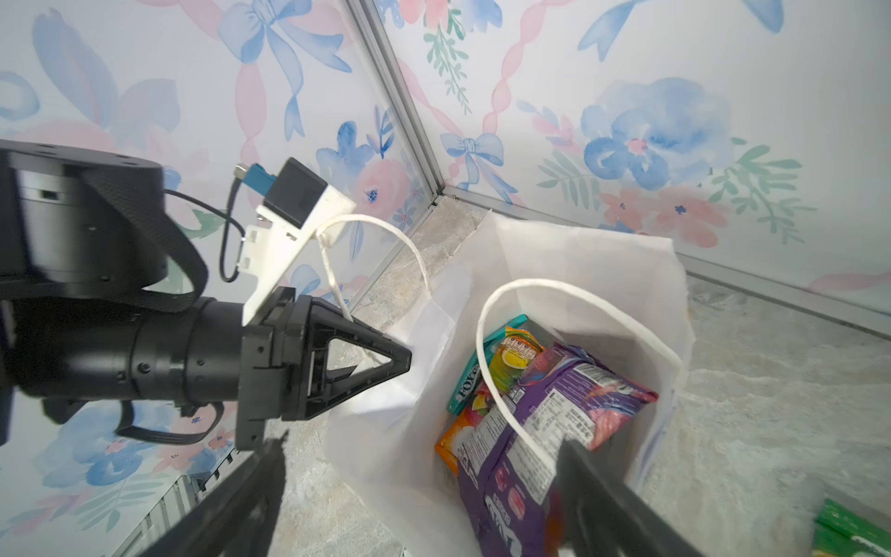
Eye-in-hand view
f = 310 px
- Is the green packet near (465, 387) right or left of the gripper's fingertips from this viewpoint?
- Right
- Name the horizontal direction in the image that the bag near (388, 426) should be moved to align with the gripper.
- Right
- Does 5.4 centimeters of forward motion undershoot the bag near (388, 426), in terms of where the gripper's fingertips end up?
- Yes
